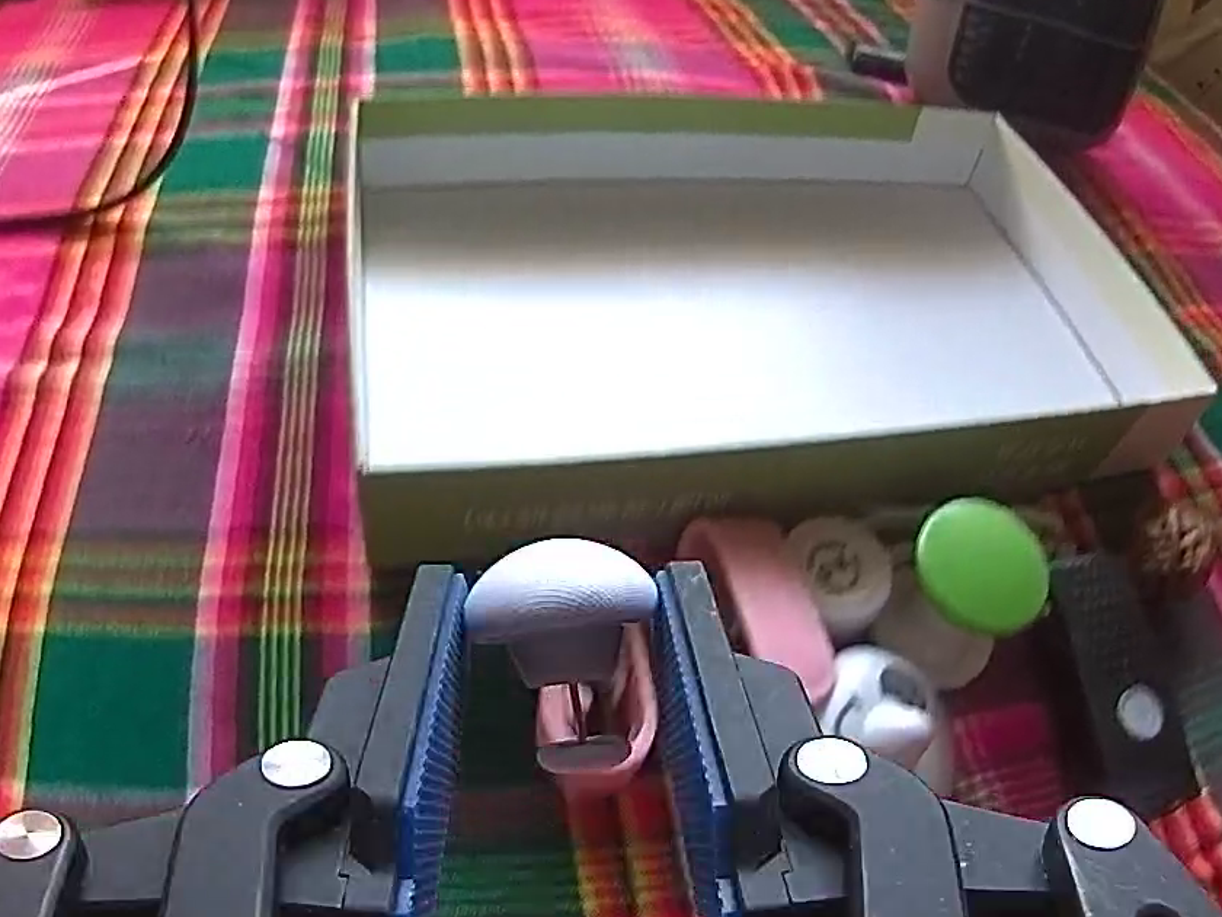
Which sits further from the lens, the box at pixel (624, 315) or the white mushroom-shaped knob at pixel (559, 604)?
The box.

How wide must the gripper open to fit around the white mushroom-shaped knob at pixel (559, 604), in centimetres? Round it.
2 cm.

how far apart the white mushroom-shaped knob at pixel (559, 604) and the box at pixel (624, 315)
Report lengths in centimetres. Round it.
16 cm.

